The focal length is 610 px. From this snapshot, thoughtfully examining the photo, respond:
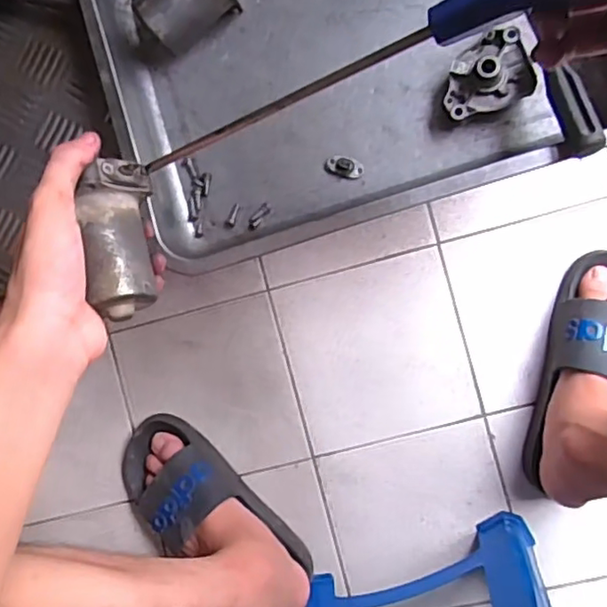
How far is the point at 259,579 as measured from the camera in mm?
612

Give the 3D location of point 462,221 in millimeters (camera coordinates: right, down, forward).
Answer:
(176, -91, 675)

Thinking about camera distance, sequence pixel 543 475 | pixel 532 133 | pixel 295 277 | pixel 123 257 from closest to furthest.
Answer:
1. pixel 123 257
2. pixel 532 133
3. pixel 543 475
4. pixel 295 277

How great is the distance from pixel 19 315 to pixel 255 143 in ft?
0.89

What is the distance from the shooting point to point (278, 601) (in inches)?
24.81

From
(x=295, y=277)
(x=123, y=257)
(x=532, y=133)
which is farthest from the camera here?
(x=295, y=277)

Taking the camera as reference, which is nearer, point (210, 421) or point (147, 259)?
point (147, 259)

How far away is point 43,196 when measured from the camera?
332 mm

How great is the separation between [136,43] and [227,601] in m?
0.51

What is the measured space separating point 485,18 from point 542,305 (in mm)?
474

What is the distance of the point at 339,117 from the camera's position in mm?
502

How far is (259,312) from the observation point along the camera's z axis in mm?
712

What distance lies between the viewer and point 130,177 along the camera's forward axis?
38.1cm

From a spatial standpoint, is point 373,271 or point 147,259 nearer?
point 147,259

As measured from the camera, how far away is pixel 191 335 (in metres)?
0.72

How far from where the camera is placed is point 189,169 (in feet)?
1.70

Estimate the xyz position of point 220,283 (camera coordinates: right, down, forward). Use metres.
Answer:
(-0.096, -0.024, 0.710)

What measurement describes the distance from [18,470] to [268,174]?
0.30 meters

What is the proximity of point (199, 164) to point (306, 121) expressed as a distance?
0.10 metres

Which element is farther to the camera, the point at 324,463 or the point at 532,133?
the point at 324,463

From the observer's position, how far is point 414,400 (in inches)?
27.27

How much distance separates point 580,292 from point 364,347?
0.24 meters

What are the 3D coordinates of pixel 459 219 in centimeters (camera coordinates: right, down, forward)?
(17.3, -9.3, 67.6)
